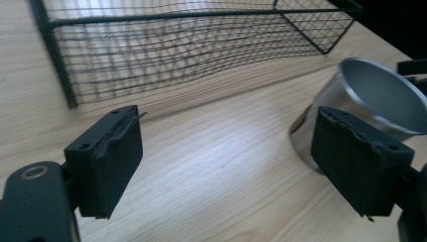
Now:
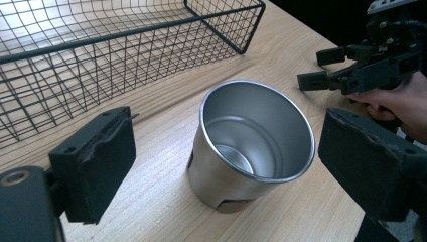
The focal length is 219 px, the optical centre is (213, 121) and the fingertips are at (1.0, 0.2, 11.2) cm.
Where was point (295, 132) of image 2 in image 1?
[405, 108]
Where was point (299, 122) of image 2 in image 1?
[412, 99]
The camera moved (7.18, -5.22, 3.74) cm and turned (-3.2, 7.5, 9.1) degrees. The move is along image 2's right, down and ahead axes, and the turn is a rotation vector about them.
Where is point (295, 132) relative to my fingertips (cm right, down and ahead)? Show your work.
In image 1: (405, 108)
Lens distortion: small
With the camera's turn undone = (405, 108) rotated by (3.2, -7.5, -9.1) degrees = (356, 72)
Parallax in x = 356 - 295 = 61 px
Pixels from centre = 356 - 213 = 143 px
Depth = (focal length × move right - pixels from centre × move ahead) / parallax = (219 × 7.18 - 143 × 3.74) / 61 = (1572.42 - 534.82) / 61 = 1037.6 / 61 = 17.0 cm
Right of the camera = (x - centre x) × depth / focal length = (295 - 213) × 17.0 / 219 = 6.4 cm
Down from the camera = (y - centre y) × depth / focal length = (132 - 121) × 17.0 / 219 = 0.9 cm
Offset = (right, down, depth) - fingertips = (6.4, 0.9, 17.0) - (1.0, 0.2, 11.2) = (5.4, 0.7, 5.8) cm
Would closing now pinch that exact spot? no
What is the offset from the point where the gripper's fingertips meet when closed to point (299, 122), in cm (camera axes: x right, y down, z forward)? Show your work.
In image 1: (412, 99)
Lens distortion: small
With the camera's turn undone = (412, 99) rotated by (3.2, -7.5, -9.1) degrees = (361, 63)
Parallax in x = 361 - 299 = 62 px
Pixels from centre = 361 - 213 = 148 px
Depth = (focal length × move right - pixels from centre × move ahead) / parallax = (219 × 7.18 - 148 × 3.74) / 62 = (1572.42 - 553.52) / 62 = 1018.9 / 62 = 16.4 cm
Right of the camera = (x - centre x) × depth / focal length = (299 - 213) × 16.4 / 219 = 6.4 cm
Down from the camera = (y - centre y) × depth / focal length = (122 - 121) × 16.4 / 219 = 0.1 cm
Offset = (right, down, depth) - fingertips = (6.4, 0.1, 16.4) - (1.0, 0.2, 11.2) = (5.4, -0.1, 5.2) cm
Would closing now pinch that exact spot? no
